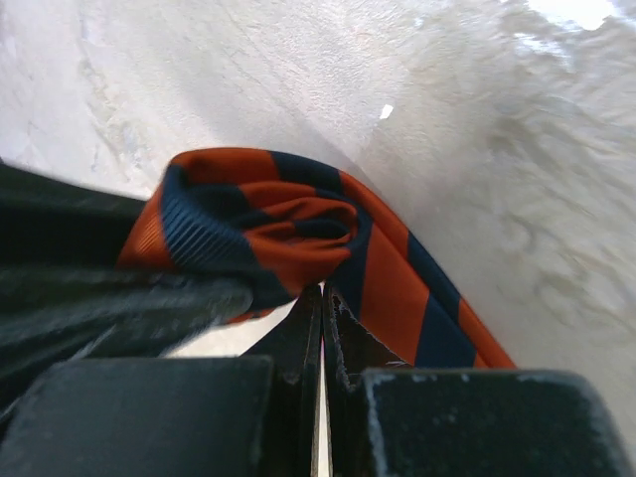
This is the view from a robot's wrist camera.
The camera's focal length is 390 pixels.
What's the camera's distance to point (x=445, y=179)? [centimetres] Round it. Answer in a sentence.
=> Point (x=445, y=179) has a depth from the camera of 12 cm.
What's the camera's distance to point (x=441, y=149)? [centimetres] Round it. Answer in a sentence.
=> Point (x=441, y=149) has a depth from the camera of 12 cm.
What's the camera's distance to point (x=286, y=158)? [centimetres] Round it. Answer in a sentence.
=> Point (x=286, y=158) has a depth from the camera of 12 cm.
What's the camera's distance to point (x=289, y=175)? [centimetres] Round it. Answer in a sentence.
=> Point (x=289, y=175) has a depth from the camera of 12 cm.
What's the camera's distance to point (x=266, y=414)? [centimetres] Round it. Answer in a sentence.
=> Point (x=266, y=414) has a depth from the camera of 4 cm.
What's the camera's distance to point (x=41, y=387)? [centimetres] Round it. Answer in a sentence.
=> Point (x=41, y=387) has a depth from the camera of 3 cm.
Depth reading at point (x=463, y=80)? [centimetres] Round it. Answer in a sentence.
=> From the viewpoint of this photo, point (x=463, y=80) is 11 cm away.
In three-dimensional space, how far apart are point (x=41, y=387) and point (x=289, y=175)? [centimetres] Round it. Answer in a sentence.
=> Going straight from point (x=41, y=387) to point (x=289, y=175) covers 9 cm.
